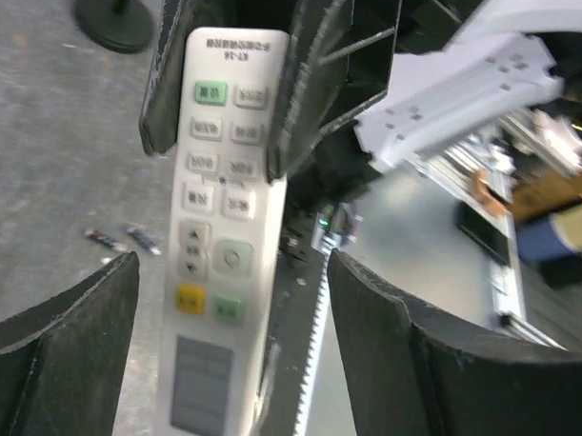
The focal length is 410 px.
Query: Guess how far the white remote control at pixel (225, 227) is from the lens. Tell me briefly.
Result: The white remote control at pixel (225, 227) sits about 0.131 m away.
